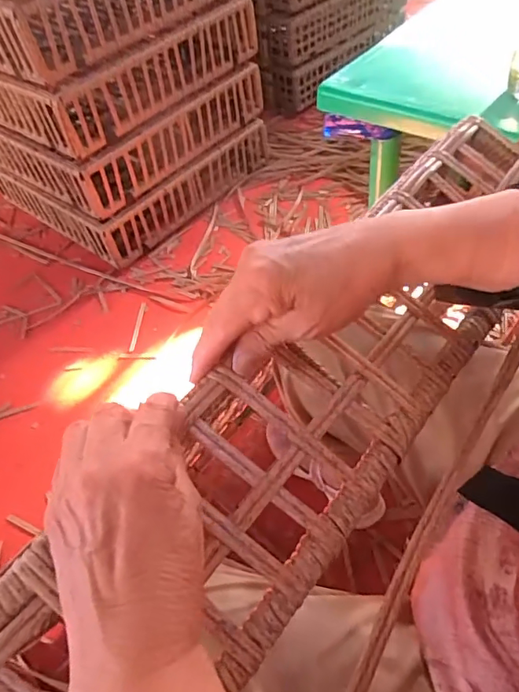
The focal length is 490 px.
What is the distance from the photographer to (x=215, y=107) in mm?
1311

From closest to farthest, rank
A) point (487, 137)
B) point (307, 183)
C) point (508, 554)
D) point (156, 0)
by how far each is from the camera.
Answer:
point (508, 554), point (487, 137), point (156, 0), point (307, 183)

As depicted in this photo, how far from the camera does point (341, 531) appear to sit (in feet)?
0.951

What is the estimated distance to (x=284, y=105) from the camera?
1729 mm

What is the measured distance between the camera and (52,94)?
0.991m

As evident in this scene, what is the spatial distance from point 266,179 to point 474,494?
1.307 meters

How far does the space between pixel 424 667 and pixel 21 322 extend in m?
1.162

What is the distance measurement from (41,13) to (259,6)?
902 mm

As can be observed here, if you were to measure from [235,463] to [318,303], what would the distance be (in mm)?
107

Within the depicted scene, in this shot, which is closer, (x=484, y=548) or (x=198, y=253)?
(x=484, y=548)

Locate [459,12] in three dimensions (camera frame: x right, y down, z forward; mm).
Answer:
(384, -639, 952)

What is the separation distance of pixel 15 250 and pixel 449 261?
140.0 cm

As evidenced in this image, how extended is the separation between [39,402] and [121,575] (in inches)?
37.39

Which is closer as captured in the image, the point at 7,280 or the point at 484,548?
the point at 484,548

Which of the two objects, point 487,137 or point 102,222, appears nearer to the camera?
point 487,137

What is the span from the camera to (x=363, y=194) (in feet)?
4.588

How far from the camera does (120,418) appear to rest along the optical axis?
258 millimetres

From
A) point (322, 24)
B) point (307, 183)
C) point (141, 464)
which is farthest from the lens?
point (322, 24)

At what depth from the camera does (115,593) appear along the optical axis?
0.208m

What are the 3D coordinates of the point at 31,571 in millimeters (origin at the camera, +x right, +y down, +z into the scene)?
(-117, 116, 249)

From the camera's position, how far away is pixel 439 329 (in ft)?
1.179

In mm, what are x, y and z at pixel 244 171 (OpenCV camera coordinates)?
(-45, -520, 1477)

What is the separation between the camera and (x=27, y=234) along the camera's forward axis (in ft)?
4.727
